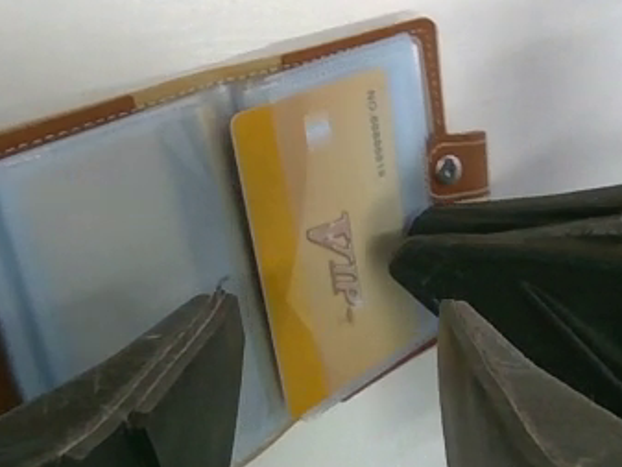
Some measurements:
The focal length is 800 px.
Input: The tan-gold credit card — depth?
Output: roughly 21.1 centimeters
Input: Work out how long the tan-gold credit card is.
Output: roughly 8.6 centimeters
